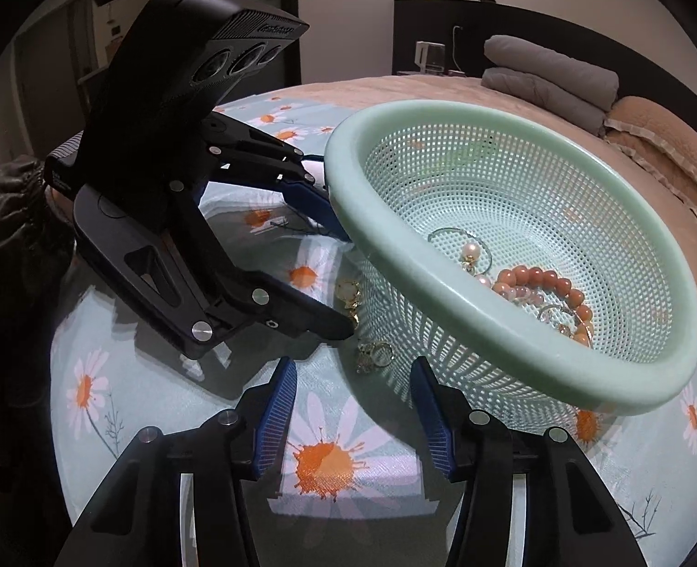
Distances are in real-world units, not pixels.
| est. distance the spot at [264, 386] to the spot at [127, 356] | 4.0 inches |
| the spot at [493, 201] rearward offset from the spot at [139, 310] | 4.9 inches |
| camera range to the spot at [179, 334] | 3.0 inches |
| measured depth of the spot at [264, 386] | 3.6 inches |
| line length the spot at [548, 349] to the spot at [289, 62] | 77.7 inches |
